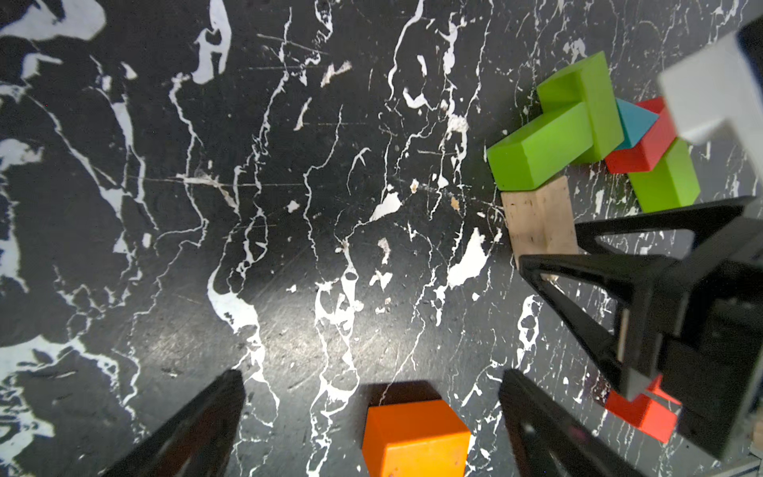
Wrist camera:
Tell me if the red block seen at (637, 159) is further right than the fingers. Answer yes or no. Yes.
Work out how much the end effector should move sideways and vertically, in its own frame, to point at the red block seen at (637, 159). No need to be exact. Right: 21 cm, up: 4 cm.
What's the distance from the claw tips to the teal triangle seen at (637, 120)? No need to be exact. ~25 cm.
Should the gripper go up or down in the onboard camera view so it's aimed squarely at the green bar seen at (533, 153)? Up.
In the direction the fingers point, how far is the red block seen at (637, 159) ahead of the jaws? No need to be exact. ~15 cm.
